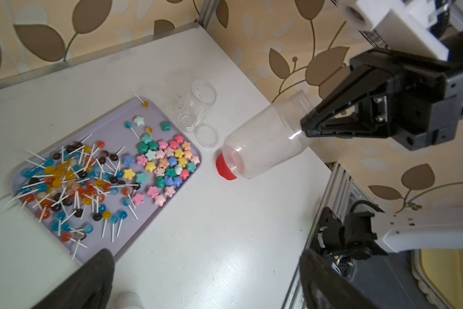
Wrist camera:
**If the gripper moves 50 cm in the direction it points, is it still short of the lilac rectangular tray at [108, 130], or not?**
no

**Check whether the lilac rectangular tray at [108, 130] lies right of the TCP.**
no

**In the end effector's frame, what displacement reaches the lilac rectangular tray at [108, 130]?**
left by 21.4 cm, down by 5.3 cm, forward by 32.2 cm

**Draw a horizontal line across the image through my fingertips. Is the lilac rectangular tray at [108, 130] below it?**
no

